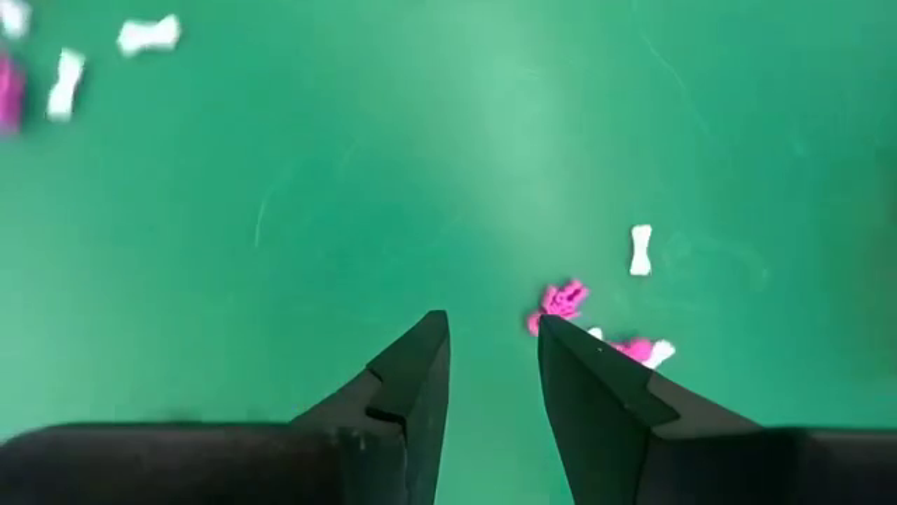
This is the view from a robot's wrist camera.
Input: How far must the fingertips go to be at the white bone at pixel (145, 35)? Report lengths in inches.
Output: 9.3 in
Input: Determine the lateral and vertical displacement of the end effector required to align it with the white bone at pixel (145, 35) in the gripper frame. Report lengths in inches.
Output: left by 6.5 in / up by 3.1 in
